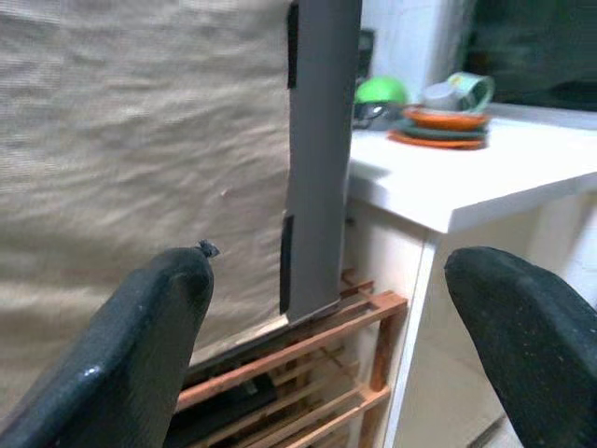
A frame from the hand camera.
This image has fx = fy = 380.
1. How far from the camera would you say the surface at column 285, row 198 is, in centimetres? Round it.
39 centimeters
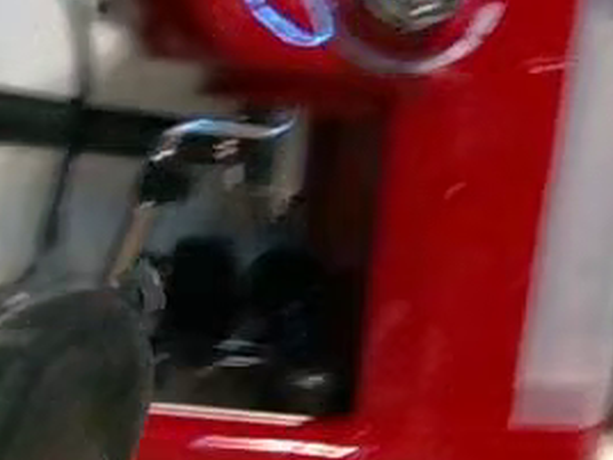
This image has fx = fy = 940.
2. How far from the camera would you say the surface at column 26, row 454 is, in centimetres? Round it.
7 centimeters
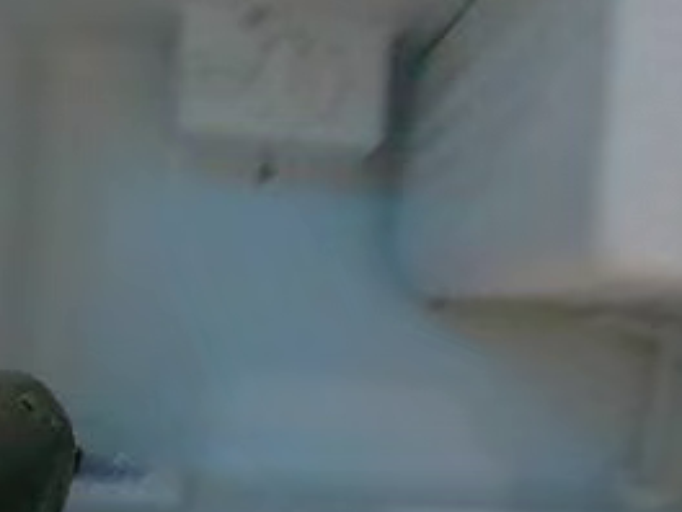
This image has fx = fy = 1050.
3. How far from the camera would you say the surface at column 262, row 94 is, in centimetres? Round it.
41 centimeters
